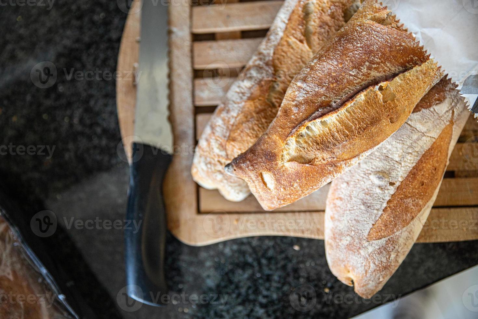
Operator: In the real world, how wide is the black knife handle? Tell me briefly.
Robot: Just about 1.3 inches.
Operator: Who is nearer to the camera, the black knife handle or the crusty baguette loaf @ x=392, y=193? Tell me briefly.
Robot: The crusty baguette loaf is nearer the lens.
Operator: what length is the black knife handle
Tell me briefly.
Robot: Somewhere around 5.0 inches.
